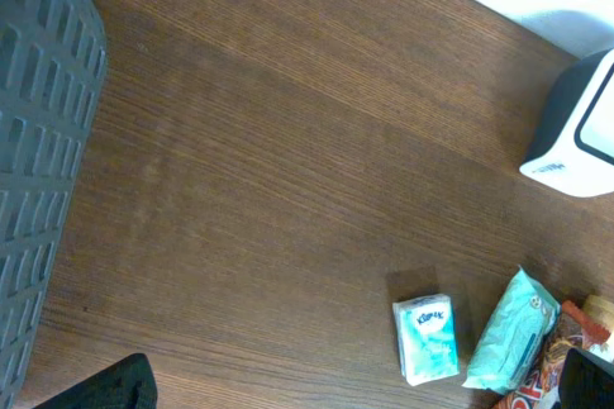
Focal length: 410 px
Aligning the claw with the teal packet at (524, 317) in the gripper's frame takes 6.3 inches to the right and 7.1 inches down.
